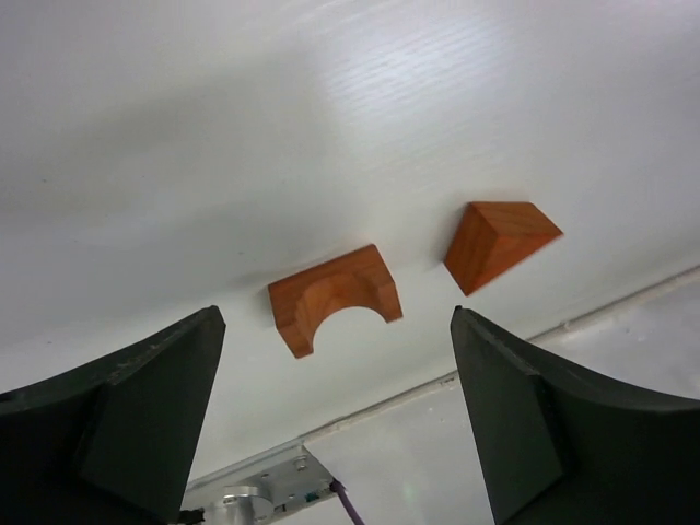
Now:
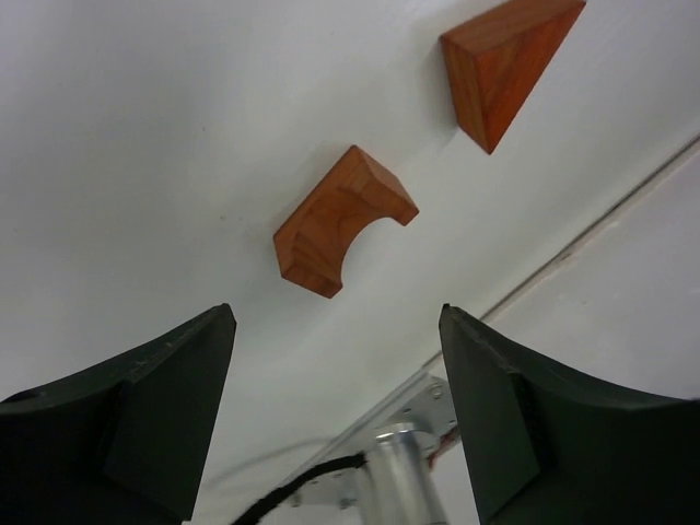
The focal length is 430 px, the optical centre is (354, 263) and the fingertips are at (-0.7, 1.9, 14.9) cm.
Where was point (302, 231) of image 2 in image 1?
[305, 293]
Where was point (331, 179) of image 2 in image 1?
[348, 263]
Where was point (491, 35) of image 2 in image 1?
[507, 223]
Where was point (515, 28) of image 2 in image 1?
[523, 228]
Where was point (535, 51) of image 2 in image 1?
[526, 248]
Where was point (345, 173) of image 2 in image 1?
[363, 264]
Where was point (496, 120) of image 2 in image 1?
[482, 278]
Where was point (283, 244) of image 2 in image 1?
[284, 298]
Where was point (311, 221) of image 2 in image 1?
[314, 288]
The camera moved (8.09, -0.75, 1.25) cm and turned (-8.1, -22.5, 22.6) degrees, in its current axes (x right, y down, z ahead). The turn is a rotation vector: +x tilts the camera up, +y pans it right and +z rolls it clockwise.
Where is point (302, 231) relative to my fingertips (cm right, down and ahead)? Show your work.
In image 1: (305, 293)
Lens distortion: small
Without the rotation = (305, 293) rotated by (8.1, 22.5, -22.6) degrees = (477, 216)
Parallax in x = 477 - 302 = 175 px
Pixels from centre = 477 - 354 = 123 px
Depth = (focal length * move right - pixels from centre * move ahead) / parallax = (430 * 8.09 - 123 * 1.25) / 175 = (3478.7 - 153.75) / 175 = 3324.95 / 175 = 19.0 cm
Right of the camera = (x - centre x) * depth / focal length = (302 - 354) * 19.0 / 430 = -2.3 cm
Down from the camera = (y - centre y) * depth / focal length = (231 - 263) * 19.0 / 430 = -1.4 cm
From the fingertips = (right, down, depth) - fingertips = (-2.3, -1.4, 19.0) - (-0.7, 1.9, 14.9) = (-1.6, -3.3, 4.1) cm
If I closed now, would that point be between the fingertips? no
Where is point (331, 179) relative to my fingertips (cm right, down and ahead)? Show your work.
In image 1: (348, 263)
Lens distortion: small
Without the rotation = (348, 263) rotated by (8.1, 22.5, -22.6) degrees = (509, 168)
Parallax in x = 509 - 331 = 178 px
Pixels from centre = 509 - 354 = 155 px
Depth = (focal length * move right - pixels from centre * move ahead) / parallax = (430 * 8.09 - 155 * 1.25) / 178 = (3478.7 - 193.75) / 178 = 3284.95 / 178 = 18.5 cm
Right of the camera = (x - centre x) * depth / focal length = (331 - 354) * 18.5 / 430 = -1.0 cm
Down from the camera = (y - centre y) * depth / focal length = (179 - 263) * 18.5 / 430 = -3.6 cm
From the fingertips = (right, down, depth) - fingertips = (-1.0, -3.6, 18.5) - (-0.7, 1.9, 14.9) = (-0.3, -5.5, 3.6) cm
If I closed now, would that point be between the fingertips? no
